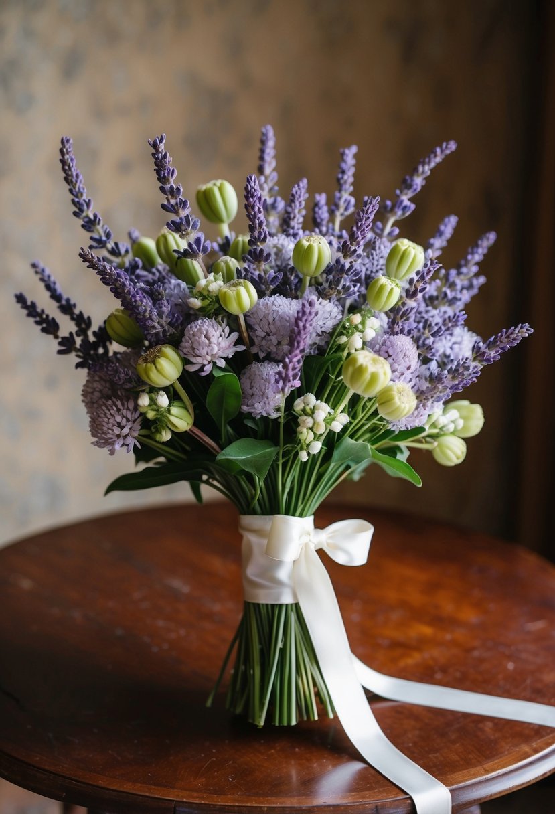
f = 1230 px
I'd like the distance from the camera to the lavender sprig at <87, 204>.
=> The lavender sprig at <87, 204> sits about 851 millimetres away.
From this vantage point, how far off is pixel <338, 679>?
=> Roughly 898 millimetres.
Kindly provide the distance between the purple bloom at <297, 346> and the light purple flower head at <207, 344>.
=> Roughly 67 millimetres in a straight line.
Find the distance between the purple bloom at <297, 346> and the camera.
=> Close to 768 millimetres.
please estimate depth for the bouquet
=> I'd estimate 816 millimetres.
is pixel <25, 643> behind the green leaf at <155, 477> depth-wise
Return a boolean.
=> true
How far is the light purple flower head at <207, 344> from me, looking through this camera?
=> It's 803 millimetres away.
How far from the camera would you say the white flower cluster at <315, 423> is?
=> Close to 816 millimetres.
